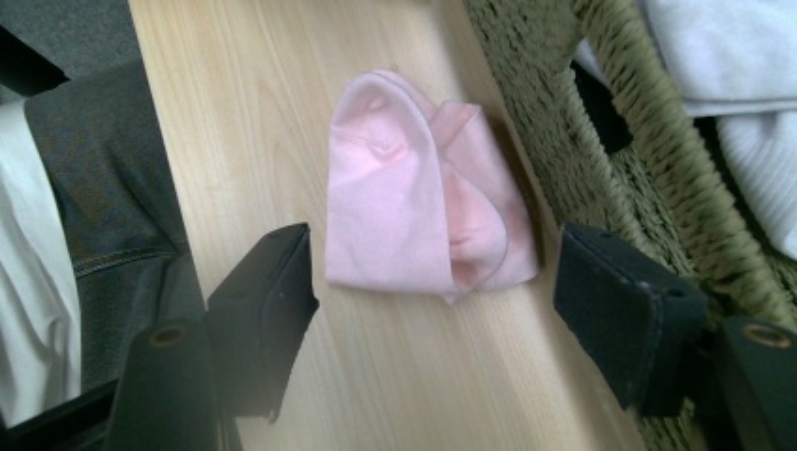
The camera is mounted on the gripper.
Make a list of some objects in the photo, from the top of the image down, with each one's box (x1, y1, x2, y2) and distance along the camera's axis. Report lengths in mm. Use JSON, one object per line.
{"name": "green woven basket", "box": [464, 0, 797, 449], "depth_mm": 111}
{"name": "white folded cloth", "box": [575, 0, 797, 259], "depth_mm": 178}
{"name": "pink cloth", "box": [325, 71, 538, 303], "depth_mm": 189}
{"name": "white folded cloth", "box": [0, 103, 81, 427], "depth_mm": 302}

